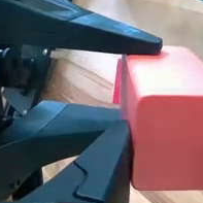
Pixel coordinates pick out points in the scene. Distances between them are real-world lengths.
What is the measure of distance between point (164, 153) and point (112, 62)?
0.38m

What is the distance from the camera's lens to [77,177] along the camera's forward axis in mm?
70

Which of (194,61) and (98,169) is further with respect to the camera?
(194,61)

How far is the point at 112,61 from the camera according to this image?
18.28 inches

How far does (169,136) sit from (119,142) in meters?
0.01

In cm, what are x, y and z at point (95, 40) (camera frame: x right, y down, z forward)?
(-0.2, -2.6, 14.0)

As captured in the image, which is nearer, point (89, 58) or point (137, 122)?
point (137, 122)

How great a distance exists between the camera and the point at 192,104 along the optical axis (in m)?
0.09

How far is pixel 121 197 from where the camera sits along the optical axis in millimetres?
86

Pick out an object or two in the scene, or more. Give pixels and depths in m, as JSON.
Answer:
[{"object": "red block", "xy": [179, 121], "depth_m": 0.089}]

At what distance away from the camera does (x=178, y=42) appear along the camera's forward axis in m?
0.38

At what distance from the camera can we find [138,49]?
13.5 cm

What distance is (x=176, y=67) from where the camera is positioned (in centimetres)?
11.4

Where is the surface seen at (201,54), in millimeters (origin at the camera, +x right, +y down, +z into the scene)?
(110, -52, 355)

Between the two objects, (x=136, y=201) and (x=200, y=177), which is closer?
(x=200, y=177)

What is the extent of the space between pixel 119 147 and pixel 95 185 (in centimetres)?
1.9

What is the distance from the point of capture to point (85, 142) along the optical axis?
16.8 cm
